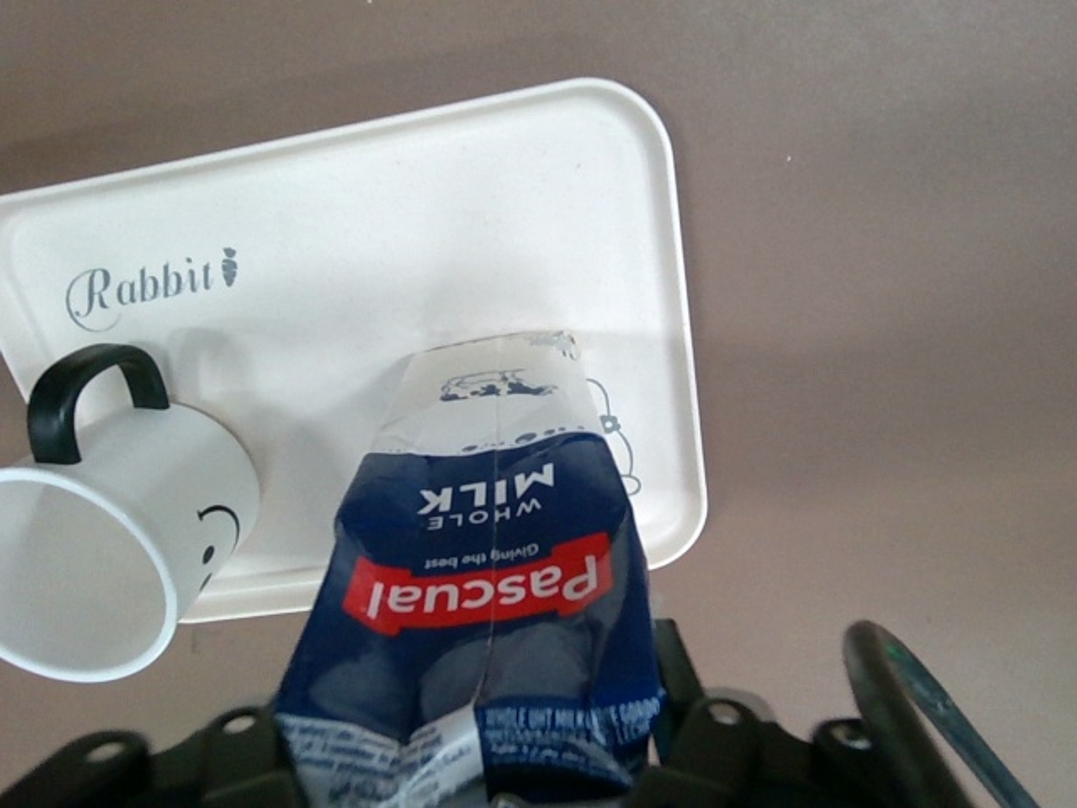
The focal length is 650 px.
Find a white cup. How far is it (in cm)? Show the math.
Location: (122, 517)
Endpoints: (17, 464), (196, 593)
Size in pixels = √((196 - 17)² + (593 - 464)²) = 221 px
Actual size ≈ 7.9 cm
Distance = focal length × actual size / size in pixels = 650 × 7.9 / 221 = 23.2 cm
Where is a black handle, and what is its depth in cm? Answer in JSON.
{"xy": [51, 416], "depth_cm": 23.6}
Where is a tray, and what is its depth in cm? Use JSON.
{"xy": [281, 270], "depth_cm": 28.3}
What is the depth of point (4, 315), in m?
0.30
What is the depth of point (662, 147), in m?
0.26
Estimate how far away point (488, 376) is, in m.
0.23
